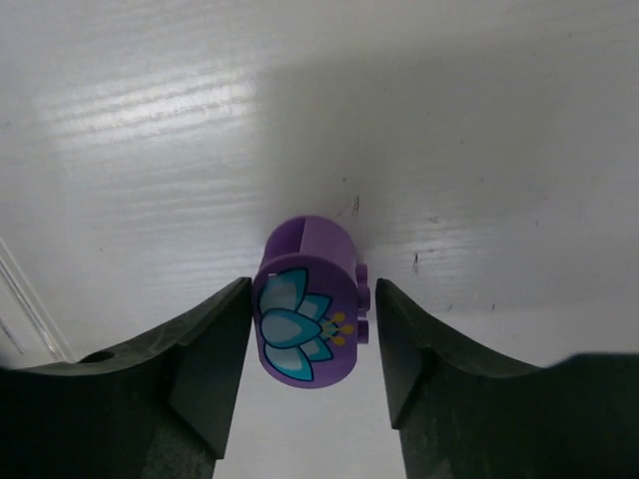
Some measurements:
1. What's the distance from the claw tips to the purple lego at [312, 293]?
0.4 inches
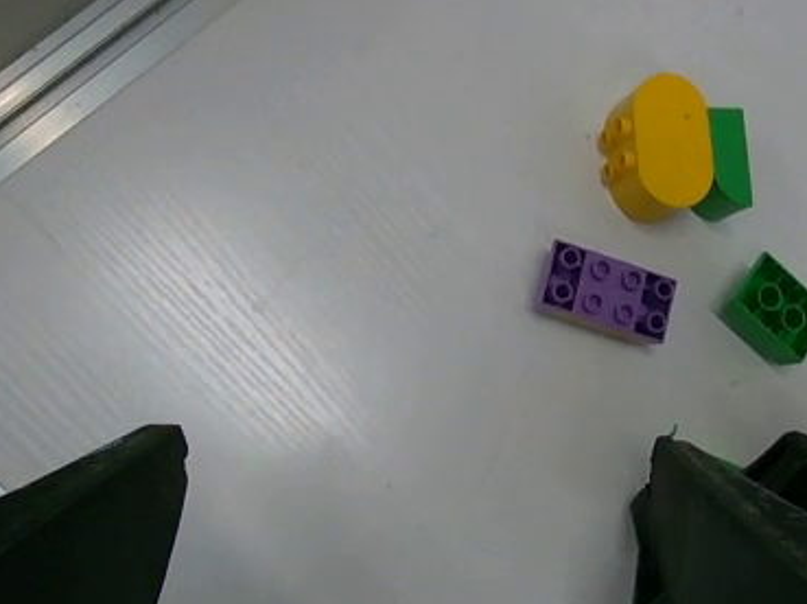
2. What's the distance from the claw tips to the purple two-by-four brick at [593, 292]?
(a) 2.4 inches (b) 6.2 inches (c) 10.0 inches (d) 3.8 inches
c
